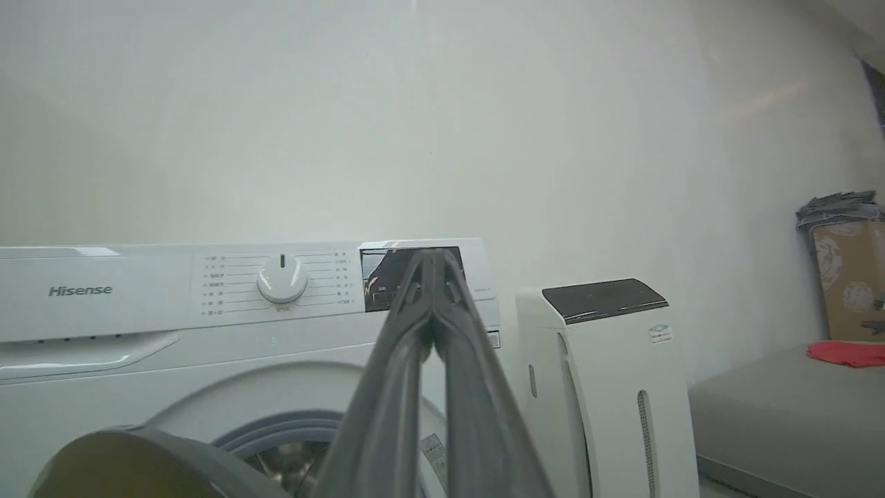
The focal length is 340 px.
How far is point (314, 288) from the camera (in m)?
0.43
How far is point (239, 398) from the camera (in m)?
0.38
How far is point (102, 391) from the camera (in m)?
0.33
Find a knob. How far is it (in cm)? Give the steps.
Position in the image: (281, 279)
Edge pixels: (266, 298), (299, 261)
Size in pixels = sqrt((299 - 266)**2 + (298 - 261)**2) = 50 px
Actual size ~ 5.7 cm
Depth = focal length * actual size / size in pixels = 340 * 5.7 / 50 = 38.8 cm
